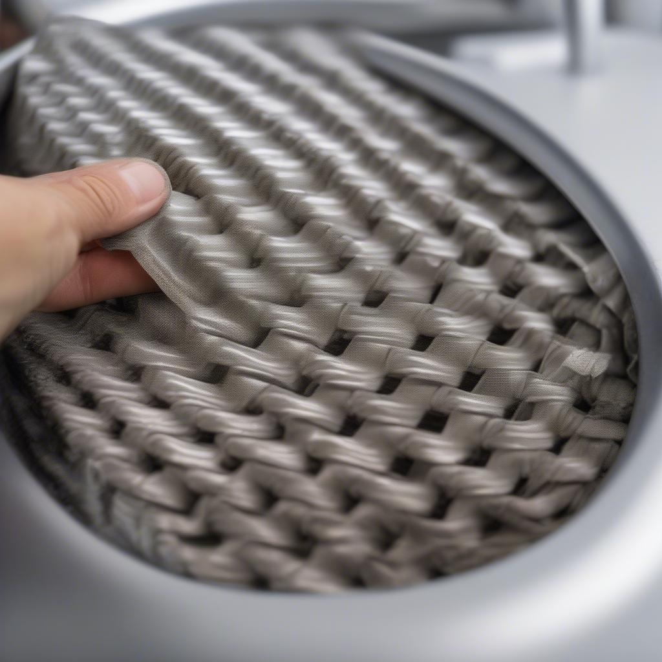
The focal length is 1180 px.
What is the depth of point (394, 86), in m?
0.58
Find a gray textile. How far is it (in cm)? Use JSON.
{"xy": [319, 319], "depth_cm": 43.7}
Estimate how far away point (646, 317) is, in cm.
42.9
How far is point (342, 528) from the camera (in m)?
0.39
